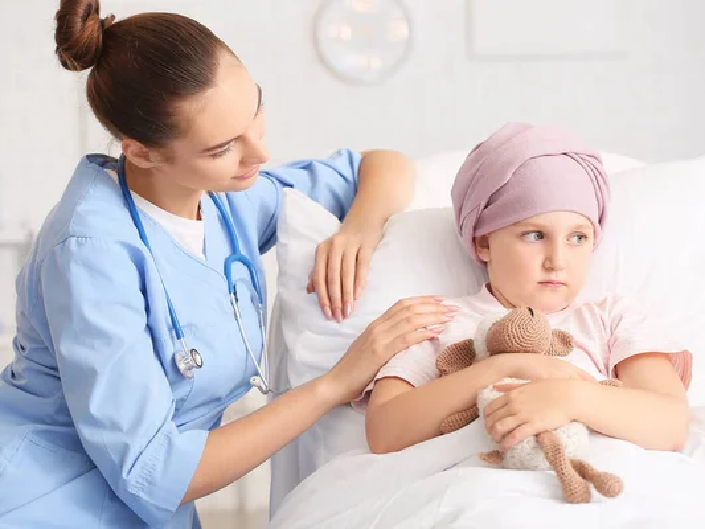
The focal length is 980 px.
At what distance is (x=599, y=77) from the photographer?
304 cm

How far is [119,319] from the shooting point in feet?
4.27

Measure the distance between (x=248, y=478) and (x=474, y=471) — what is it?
6.02ft

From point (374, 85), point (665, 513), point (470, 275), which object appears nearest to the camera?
point (665, 513)

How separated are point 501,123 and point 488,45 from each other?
0.79 ft

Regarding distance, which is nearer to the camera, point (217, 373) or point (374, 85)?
point (217, 373)

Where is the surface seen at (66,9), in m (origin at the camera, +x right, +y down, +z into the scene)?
(-0.39, -0.34, 1.33)

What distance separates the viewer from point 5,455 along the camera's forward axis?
137cm

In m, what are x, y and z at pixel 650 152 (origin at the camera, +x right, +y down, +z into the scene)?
(0.93, -0.35, 3.09)

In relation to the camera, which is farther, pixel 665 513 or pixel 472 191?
pixel 472 191

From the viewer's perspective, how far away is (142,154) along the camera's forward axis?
137 centimetres

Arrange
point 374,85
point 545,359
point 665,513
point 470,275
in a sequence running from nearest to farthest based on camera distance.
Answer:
point 665,513
point 545,359
point 470,275
point 374,85

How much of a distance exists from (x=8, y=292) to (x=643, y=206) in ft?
7.23

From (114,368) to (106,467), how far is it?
0.14m

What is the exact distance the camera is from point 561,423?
47.2 inches

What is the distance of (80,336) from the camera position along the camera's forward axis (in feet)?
4.21

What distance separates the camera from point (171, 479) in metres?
1.33

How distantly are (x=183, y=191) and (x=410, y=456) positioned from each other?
52cm

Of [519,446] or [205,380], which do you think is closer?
[519,446]

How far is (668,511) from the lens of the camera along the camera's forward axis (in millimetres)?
1088

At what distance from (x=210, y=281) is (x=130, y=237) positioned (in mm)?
174

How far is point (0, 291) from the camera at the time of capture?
317 cm

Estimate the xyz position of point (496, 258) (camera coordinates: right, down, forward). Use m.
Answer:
(0.22, -0.01, 1.53)
